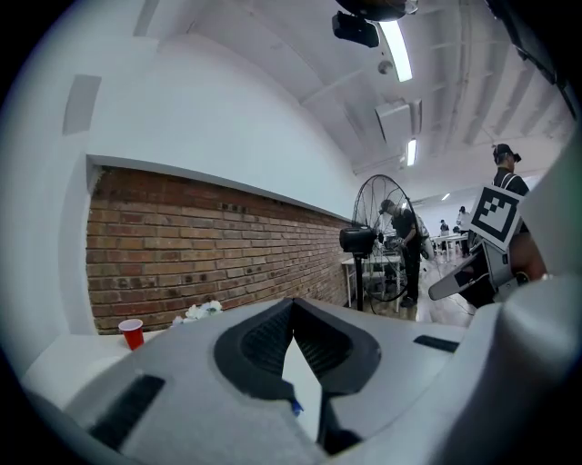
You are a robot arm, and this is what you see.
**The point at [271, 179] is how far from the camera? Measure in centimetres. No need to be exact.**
Somewhere near 92 cm.

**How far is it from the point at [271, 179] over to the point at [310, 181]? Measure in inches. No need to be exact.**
The distance is about 22 in.

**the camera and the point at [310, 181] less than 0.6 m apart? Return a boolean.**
False

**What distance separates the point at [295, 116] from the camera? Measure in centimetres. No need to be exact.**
I'd estimate 138 cm.

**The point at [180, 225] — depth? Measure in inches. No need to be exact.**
Around 23 in.

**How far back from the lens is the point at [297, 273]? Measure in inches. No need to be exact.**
Roughly 47 in from the viewpoint.

